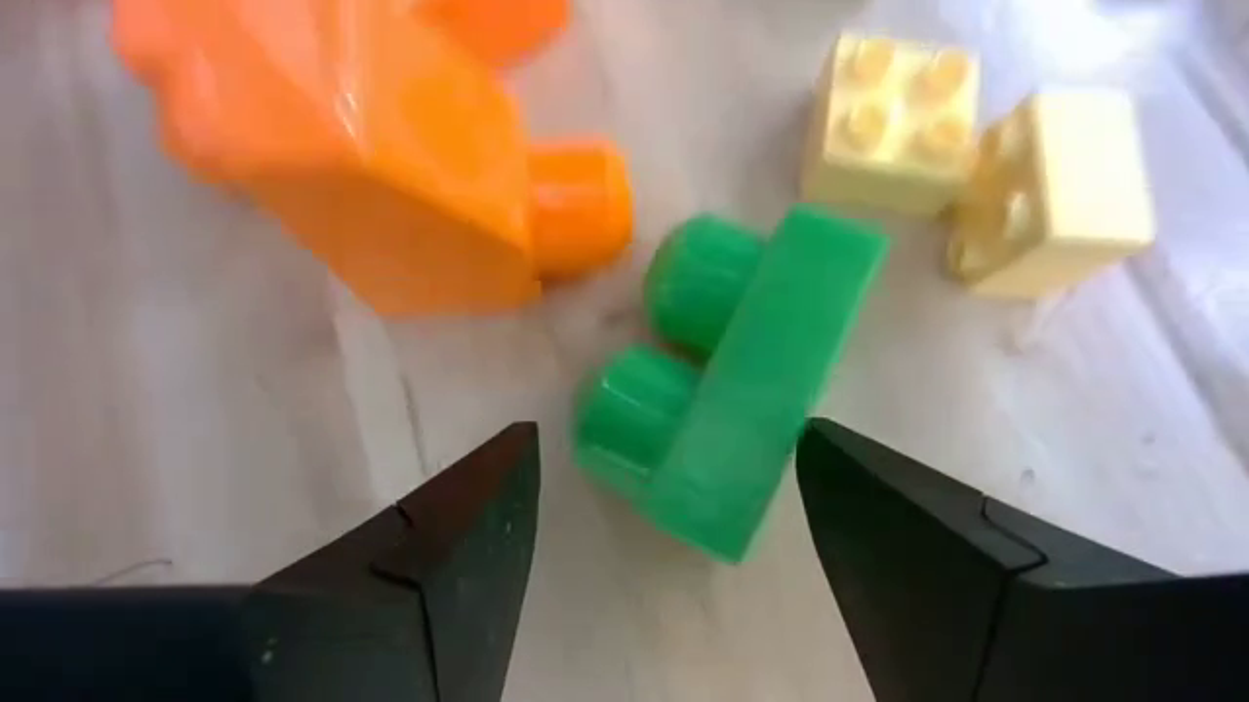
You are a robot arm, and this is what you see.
**Question:** Can you tell me if the green block seen at (x=687, y=431) is right or left of the small yellow block seen at (x=890, y=139) in this shot?
**Answer:** Left

**Question:** If the robot picked up the small yellow block seen at (x=890, y=139), which way would it have to carry it in the image to reach the green block seen at (x=687, y=431), down or up?
**Answer:** Down

